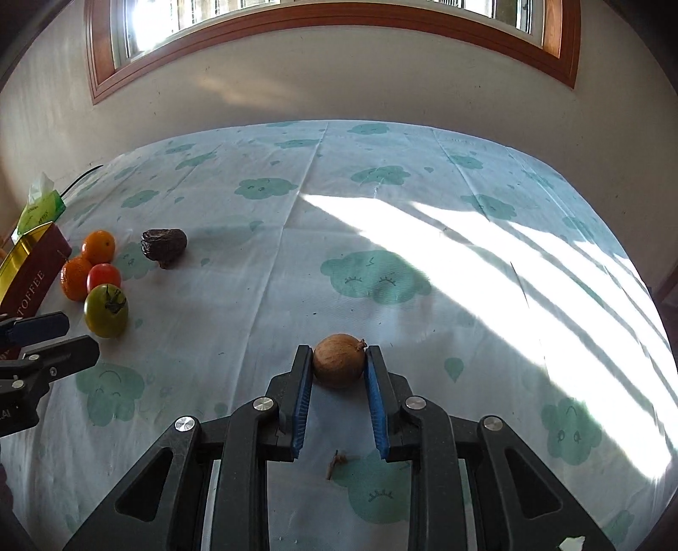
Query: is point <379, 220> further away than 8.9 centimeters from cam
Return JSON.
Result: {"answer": true}
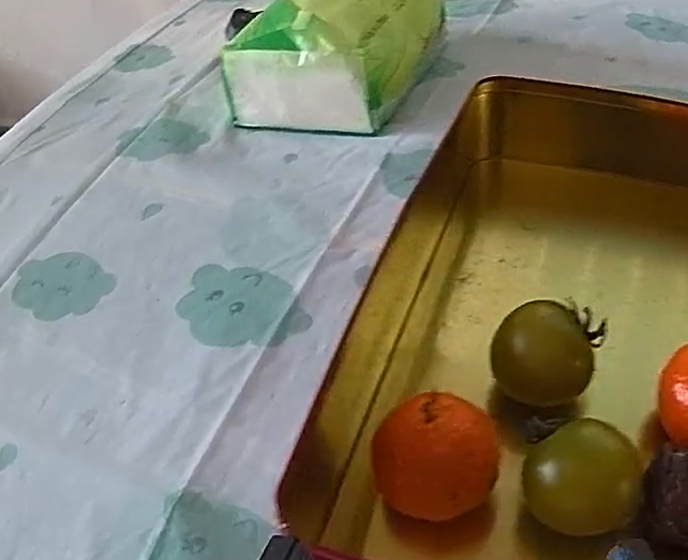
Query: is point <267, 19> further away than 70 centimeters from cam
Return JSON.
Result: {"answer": false}
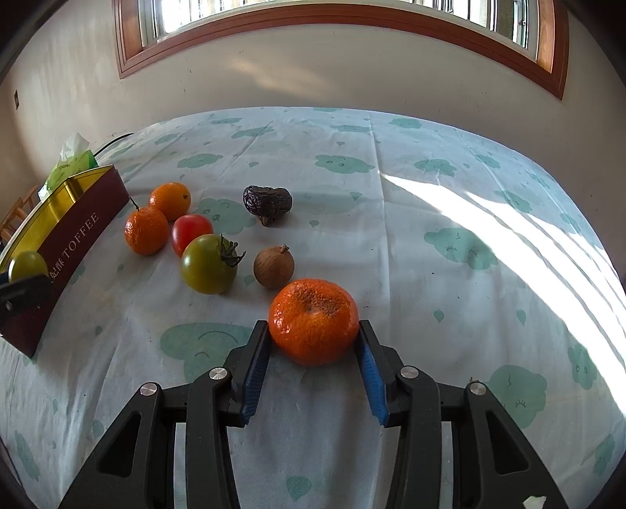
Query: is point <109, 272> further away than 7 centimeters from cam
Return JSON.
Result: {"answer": true}
